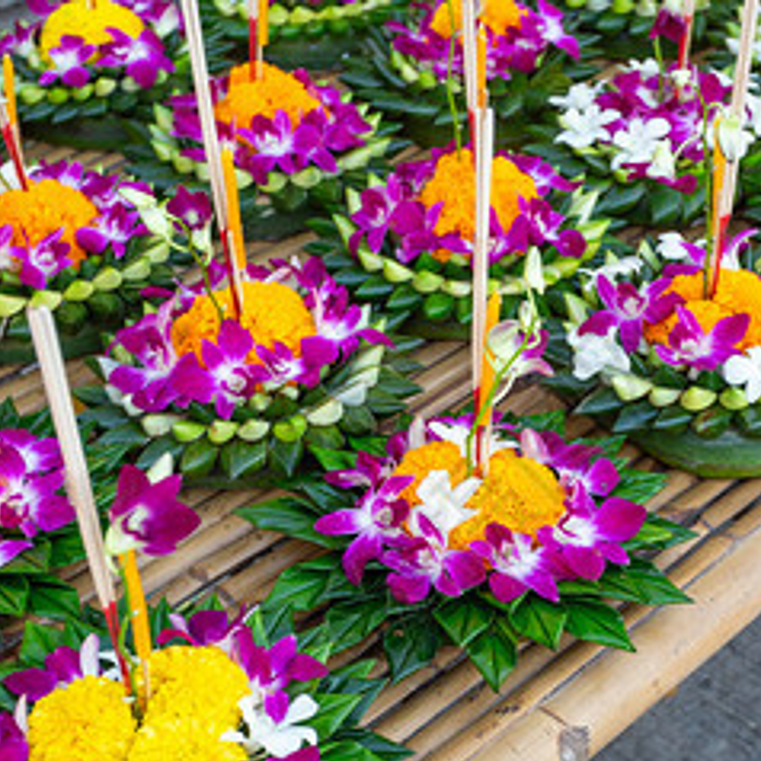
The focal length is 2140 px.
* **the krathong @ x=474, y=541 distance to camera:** 37.1 inches
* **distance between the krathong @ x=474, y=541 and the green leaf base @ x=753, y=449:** 7.0 inches
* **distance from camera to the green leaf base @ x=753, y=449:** 41.4 inches
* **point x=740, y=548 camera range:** 40.4 inches
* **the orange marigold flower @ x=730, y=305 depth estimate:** 41.4 inches
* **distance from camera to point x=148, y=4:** 53.2 inches
